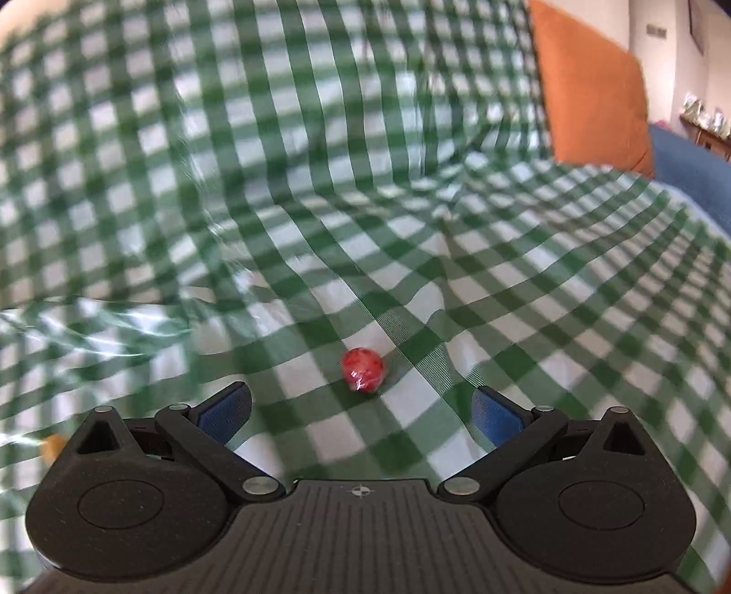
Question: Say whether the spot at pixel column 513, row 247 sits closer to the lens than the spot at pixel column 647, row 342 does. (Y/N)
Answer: N.

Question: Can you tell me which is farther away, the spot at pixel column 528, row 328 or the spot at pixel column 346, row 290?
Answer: spot at pixel column 346, row 290

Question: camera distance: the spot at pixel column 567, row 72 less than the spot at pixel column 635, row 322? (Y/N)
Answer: N.

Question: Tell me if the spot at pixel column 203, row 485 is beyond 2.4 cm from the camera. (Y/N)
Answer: Y.

